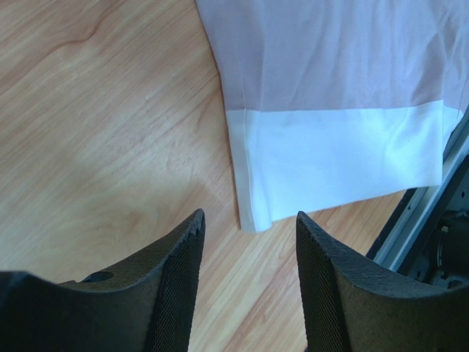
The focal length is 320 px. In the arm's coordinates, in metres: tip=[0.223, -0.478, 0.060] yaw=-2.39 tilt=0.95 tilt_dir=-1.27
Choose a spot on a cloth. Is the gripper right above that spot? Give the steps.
Cloth: pixel (347, 71)
Where the gripper would land: (209, 206)
Offset right in the picture ≈ 0.108 m
Offset up in the picture ≈ 0.095 m
Picture right, in the arm's axes = (cos(yaw), sin(yaw)) = (cos(-2.39), sin(-2.39)) = (-0.731, -0.683)
Picture up, in the arm's axes = (-sin(yaw), cos(yaw)) = (0.683, -0.731)
Move = offset right × picture right + offset up × picture up = 0.108 × (-0.731, -0.683) + 0.095 × (0.683, -0.731) = (-0.014, -0.143) m
New position = tip + move = (0.223, -0.478) + (-0.014, -0.143) = (0.209, -0.621) m
Distance to move = √((-0.014)² + (-0.143)²) = 0.144 m
Lined up (within 0.02 m)? 0.144 ≥ 0.02, so no
